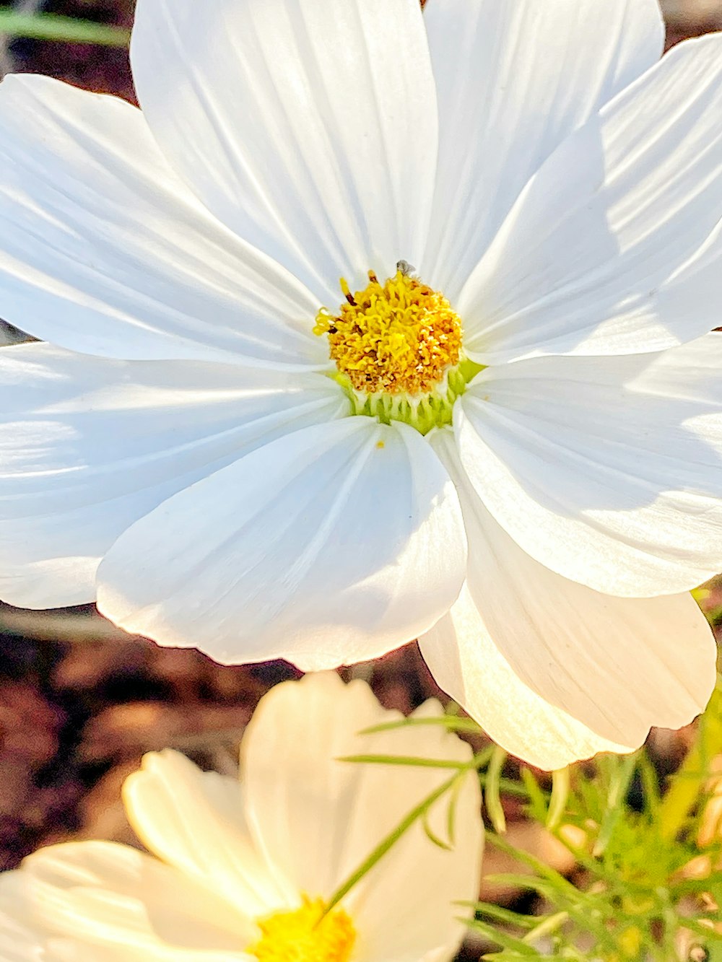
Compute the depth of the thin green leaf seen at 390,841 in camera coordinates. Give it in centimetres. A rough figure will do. 15 centimetres
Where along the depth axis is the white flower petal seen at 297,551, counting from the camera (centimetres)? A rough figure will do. 13 centimetres
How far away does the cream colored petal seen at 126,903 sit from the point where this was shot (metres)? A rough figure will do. 0.18 metres
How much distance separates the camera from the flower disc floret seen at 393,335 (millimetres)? 132 millimetres
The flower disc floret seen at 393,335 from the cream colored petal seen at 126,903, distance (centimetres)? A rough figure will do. 8 centimetres
